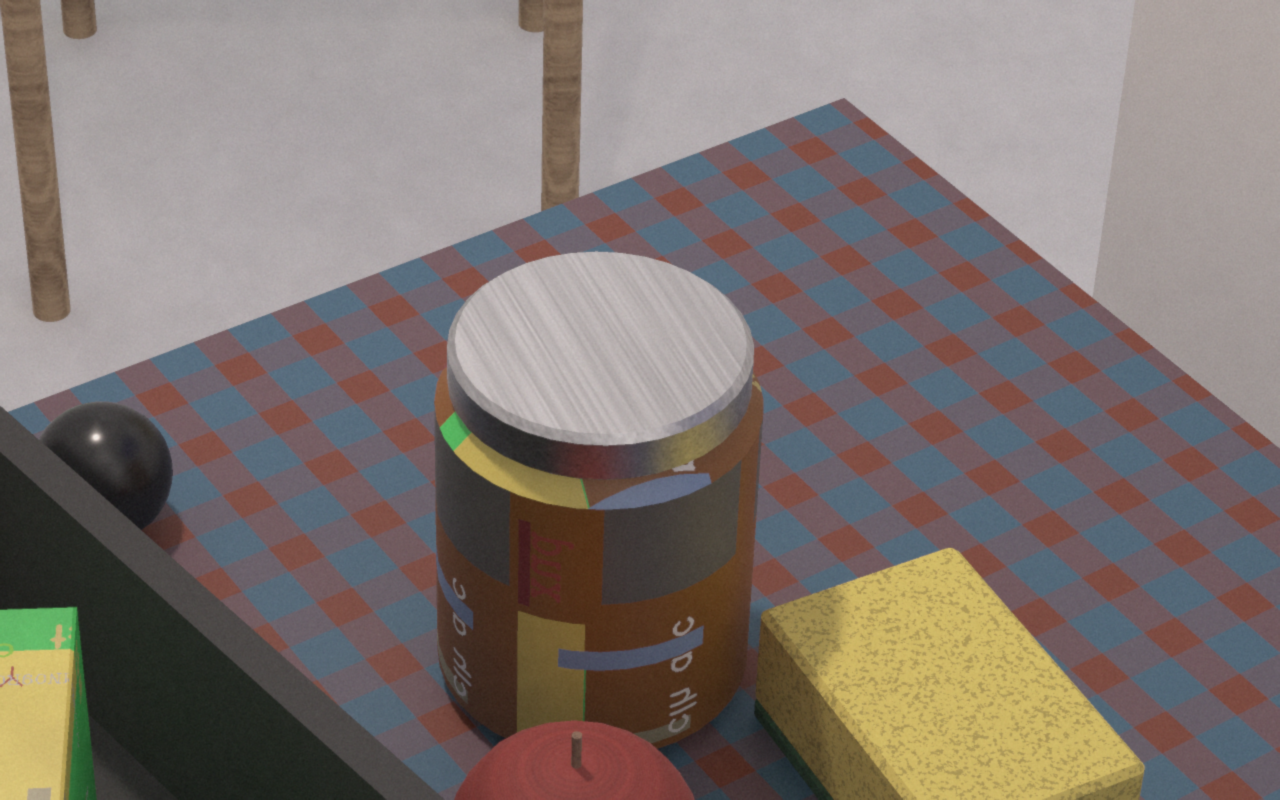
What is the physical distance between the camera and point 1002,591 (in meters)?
0.96

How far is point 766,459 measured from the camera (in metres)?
1.00

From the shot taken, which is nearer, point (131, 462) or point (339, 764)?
point (339, 764)

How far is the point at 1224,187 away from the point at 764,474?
30.2cm

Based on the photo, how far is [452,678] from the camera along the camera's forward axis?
2.991 ft

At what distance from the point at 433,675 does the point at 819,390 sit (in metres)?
0.17

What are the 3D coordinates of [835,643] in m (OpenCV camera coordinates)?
(0.051, 0.063, 0.887)

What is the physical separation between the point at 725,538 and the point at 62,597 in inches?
6.87

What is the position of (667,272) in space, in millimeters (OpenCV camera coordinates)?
(7, -33, 885)

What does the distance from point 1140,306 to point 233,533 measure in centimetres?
45.0

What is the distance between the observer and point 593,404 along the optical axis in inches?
33.19

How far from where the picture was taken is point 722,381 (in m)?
0.85

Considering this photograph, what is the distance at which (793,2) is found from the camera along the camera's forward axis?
2.91 metres

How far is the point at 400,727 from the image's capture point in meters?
0.91

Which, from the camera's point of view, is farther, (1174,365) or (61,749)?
(1174,365)

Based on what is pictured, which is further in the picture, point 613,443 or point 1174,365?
point 1174,365

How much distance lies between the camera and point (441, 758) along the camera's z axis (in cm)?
90.5
